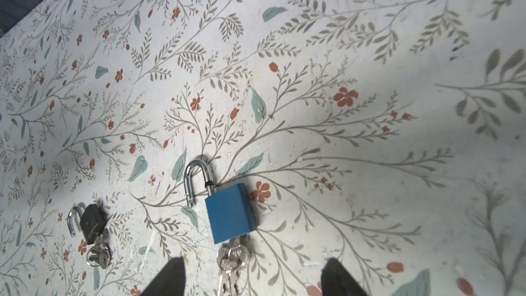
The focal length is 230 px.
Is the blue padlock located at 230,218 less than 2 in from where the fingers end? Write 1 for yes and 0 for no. 0
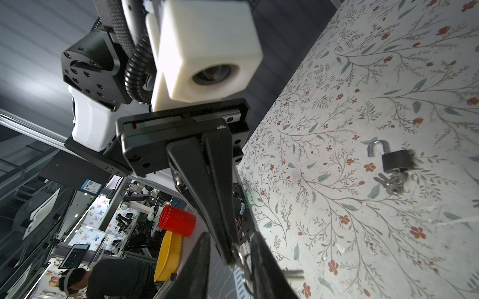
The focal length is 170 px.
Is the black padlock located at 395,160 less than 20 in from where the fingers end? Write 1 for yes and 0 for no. 1
